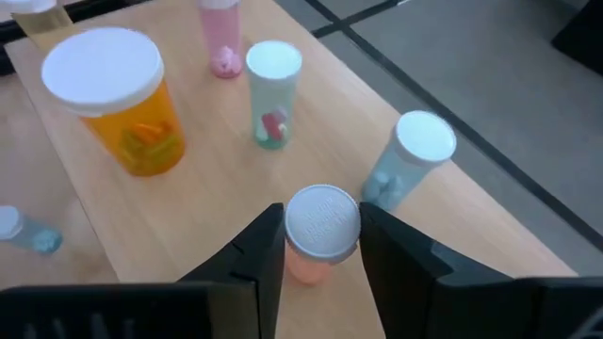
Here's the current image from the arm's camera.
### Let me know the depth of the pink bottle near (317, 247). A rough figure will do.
approx. 10 cm

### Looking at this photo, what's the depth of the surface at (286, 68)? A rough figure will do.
approx. 14 cm

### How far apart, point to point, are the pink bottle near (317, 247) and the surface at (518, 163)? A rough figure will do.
approx. 171 cm

